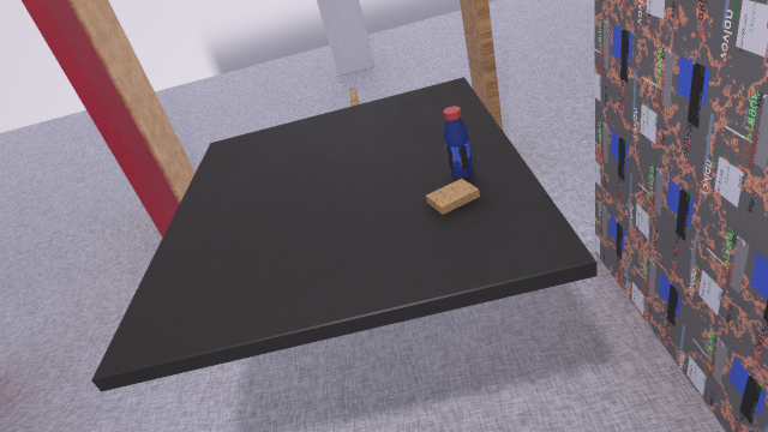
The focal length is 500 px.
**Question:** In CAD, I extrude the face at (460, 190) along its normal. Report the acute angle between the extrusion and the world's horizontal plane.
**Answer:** 89°

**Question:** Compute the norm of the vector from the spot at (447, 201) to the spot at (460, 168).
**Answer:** 99 millimeters

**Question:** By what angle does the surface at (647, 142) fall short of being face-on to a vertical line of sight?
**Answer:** 90°

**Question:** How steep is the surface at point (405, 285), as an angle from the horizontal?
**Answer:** 0°

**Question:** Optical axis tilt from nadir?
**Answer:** 57°

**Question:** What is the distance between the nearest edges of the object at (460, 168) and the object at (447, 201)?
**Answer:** 27 millimeters

